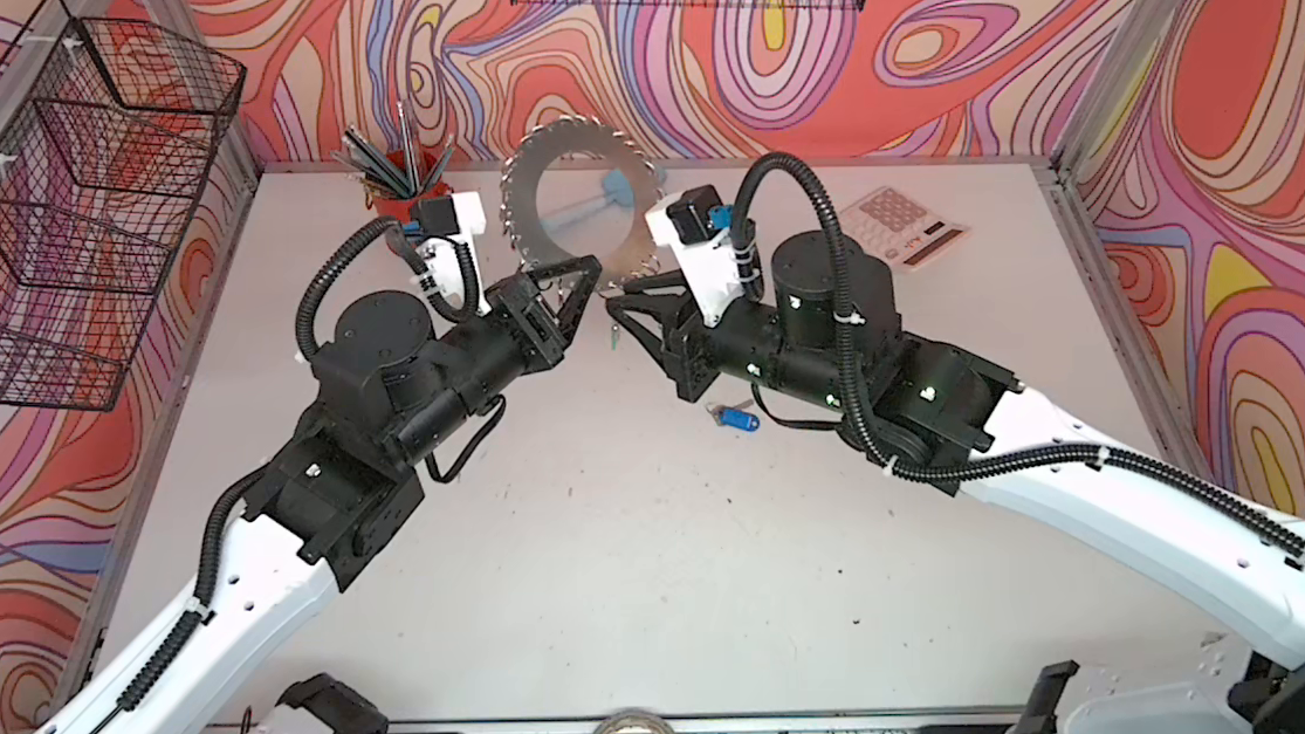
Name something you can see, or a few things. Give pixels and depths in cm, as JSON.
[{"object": "blue tagged key", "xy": [725, 416], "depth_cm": 97.9}]
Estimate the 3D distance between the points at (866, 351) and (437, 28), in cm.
79.7
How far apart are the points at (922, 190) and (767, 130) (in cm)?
23.9
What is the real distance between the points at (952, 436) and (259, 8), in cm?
96.6
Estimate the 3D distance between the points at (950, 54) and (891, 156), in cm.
18.2
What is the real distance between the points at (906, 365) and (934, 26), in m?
0.721
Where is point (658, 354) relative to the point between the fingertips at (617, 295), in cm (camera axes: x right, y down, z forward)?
3.1, 4.2, -3.8
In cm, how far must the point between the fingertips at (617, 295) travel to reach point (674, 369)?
8.8
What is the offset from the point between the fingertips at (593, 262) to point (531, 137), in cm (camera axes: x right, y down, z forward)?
-4.8, -9.8, -0.6
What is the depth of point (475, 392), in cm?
58.4
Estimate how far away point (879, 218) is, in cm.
116.1
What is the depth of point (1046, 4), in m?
1.104
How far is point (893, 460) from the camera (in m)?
0.508
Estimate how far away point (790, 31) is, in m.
1.136
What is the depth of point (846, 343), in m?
0.508
